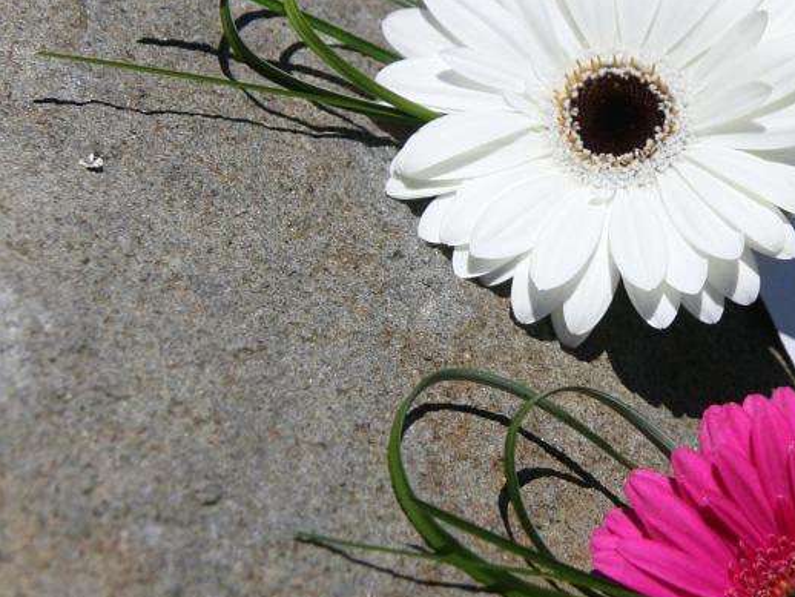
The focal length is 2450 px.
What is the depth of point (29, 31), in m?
0.497
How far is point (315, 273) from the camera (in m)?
0.489
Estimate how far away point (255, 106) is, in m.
0.510
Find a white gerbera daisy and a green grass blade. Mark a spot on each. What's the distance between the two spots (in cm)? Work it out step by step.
White gerbera daisy: pixel (620, 111), depth ≈ 49.2 cm
Green grass blade: pixel (226, 83), depth ≈ 50.1 cm
Gap in the image plane ≈ 8.1 cm
Depth gap = 50.1 - 49.2 = 0.9 cm
Total distance = √(gap in the image plane² + depth gap²) = √(8.1² + 0.9²) = 8.1 cm
